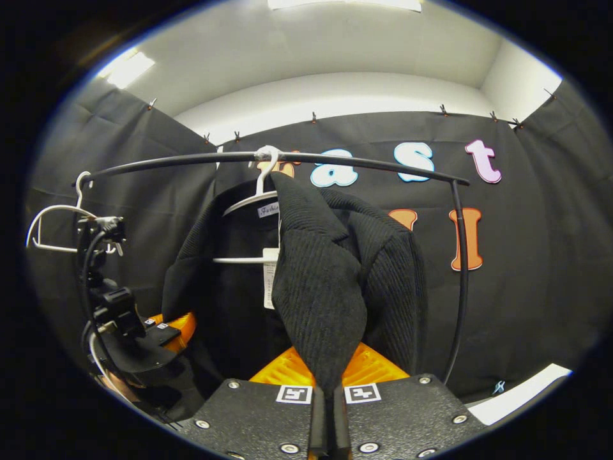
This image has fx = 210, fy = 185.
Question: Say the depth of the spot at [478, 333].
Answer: From the look of it, the spot at [478, 333] is 0.553 m from the camera.

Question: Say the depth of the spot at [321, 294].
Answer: From the look of it, the spot at [321, 294] is 0.118 m from the camera.

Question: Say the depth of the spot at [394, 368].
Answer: From the look of it, the spot at [394, 368] is 0.074 m from the camera.

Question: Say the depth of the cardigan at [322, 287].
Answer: From the look of it, the cardigan at [322, 287] is 0.121 m from the camera.

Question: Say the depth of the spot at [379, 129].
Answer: From the look of it, the spot at [379, 129] is 0.894 m from the camera.

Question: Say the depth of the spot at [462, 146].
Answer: From the look of it, the spot at [462, 146] is 0.696 m from the camera.

